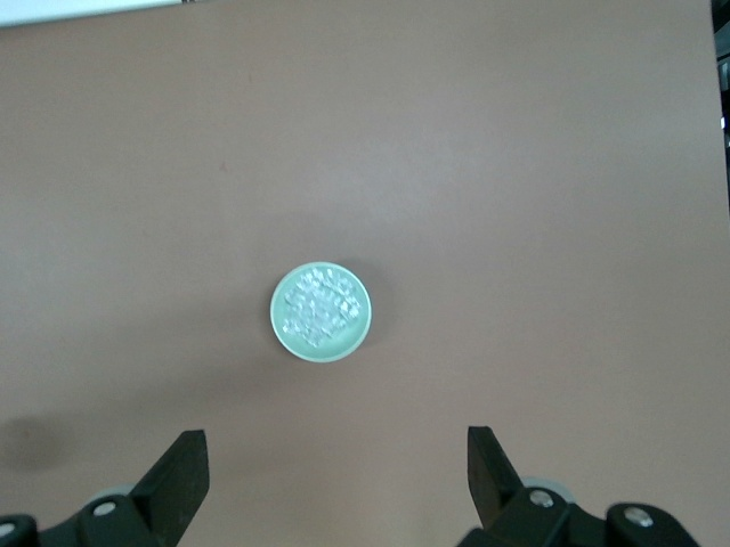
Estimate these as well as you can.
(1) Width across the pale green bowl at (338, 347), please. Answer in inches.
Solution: about 5.4 in
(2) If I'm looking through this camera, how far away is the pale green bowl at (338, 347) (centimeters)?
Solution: about 61.9 cm
